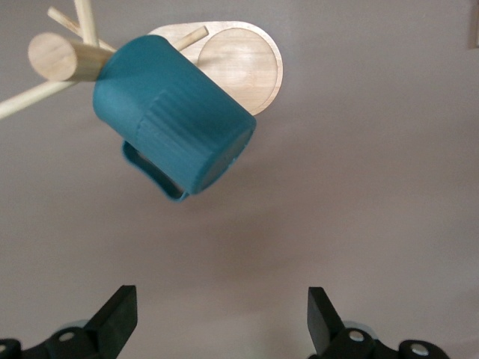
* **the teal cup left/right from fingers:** left: 27 mm
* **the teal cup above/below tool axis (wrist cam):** up: 93 mm
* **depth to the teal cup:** 189 mm
